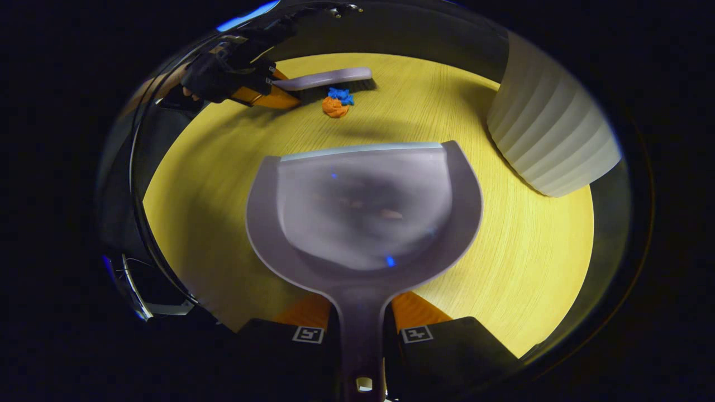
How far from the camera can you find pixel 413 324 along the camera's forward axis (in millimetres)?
73

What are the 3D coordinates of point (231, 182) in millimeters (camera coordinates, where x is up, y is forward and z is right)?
(37, 203, -178)

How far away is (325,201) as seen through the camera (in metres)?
0.169

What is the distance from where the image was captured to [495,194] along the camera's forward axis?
0.165 m

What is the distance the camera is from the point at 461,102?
0.215 meters

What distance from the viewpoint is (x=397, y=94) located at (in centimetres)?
22.5

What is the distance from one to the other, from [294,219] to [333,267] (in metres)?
0.064

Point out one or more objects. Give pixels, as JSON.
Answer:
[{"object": "lilac dustpan", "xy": [363, 212]}, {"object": "ribbed white bin", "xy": [550, 142]}]

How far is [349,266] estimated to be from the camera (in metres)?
0.148

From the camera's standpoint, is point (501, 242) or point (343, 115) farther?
point (343, 115)

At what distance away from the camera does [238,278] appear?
0.531 feet

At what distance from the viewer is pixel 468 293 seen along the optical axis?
0.136m

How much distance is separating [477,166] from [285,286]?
0.267 metres

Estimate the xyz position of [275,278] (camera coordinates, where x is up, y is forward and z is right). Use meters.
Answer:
(-0.088, 0.159, -0.087)

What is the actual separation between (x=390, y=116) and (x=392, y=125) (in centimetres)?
2.0

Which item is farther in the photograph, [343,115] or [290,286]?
[343,115]

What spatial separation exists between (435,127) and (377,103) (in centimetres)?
9.3
